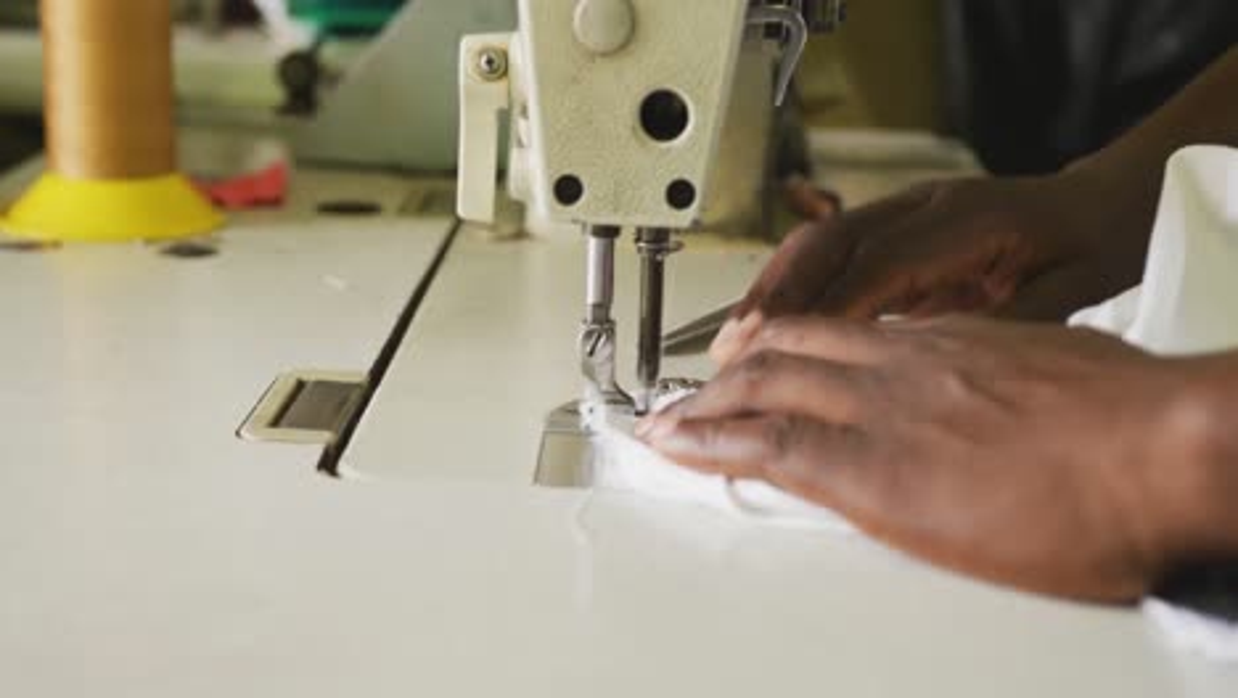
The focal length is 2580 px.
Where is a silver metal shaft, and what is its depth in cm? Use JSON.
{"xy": [652, 310], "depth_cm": 74.3}
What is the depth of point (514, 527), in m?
0.684
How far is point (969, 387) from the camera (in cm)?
65.8
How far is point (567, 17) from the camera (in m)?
0.702
